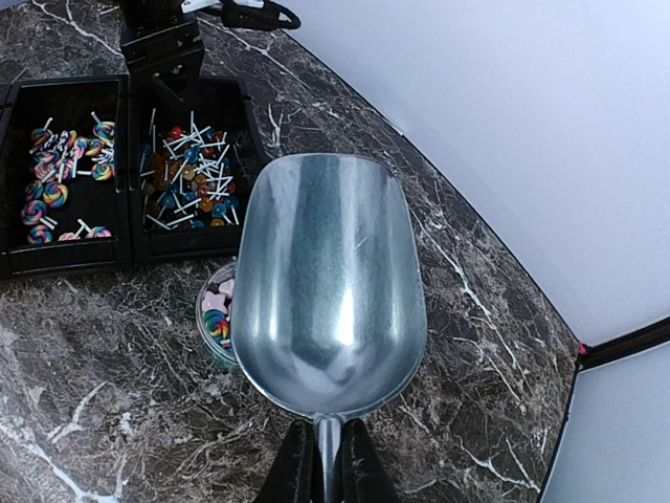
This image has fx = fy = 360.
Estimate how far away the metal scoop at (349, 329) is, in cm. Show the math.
True size: about 5.7 cm
Edges: (232, 318), (425, 337)
Apparent size = sqrt((425 - 232)^2 + (337 - 318)^2) = 194 px
Distance = focal length * true size / apparent size = 360 * 5.7 / 194 = 10.6 cm
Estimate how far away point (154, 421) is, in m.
0.241
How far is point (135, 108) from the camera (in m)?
0.268
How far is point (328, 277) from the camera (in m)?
0.116
